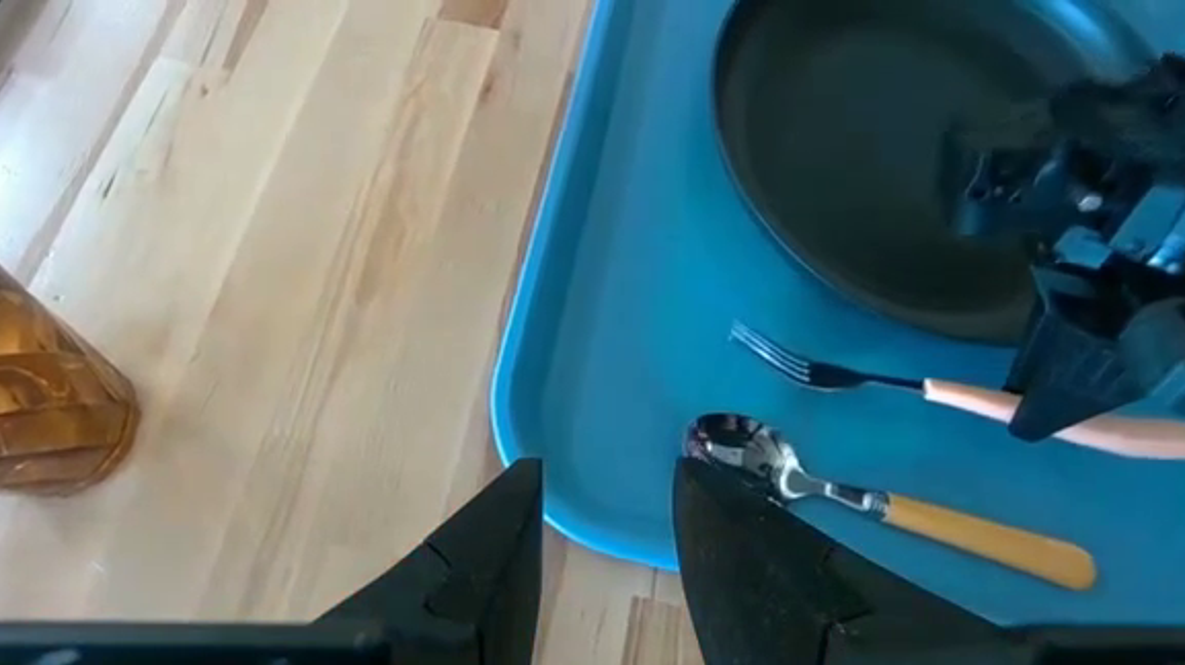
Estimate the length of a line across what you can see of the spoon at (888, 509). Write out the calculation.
Real size ≈ 19.5 cm
Edge pixels: (688, 431), (1088, 587)
Size in pixels = √((1088 - 688)² + (587 - 431)²) = 429 px
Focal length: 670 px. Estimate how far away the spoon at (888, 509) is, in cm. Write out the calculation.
Depth = focal length × real size / size in pixels = 670 × 19.5 / 429 = 30.5 cm
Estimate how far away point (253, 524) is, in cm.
29.0
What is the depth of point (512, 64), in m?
0.381
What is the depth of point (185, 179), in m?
0.344
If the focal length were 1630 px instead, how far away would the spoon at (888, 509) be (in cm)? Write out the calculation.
Depth = focal length × real size / size in pixels = 1630 × 19.5 / 429 = 74.1 cm
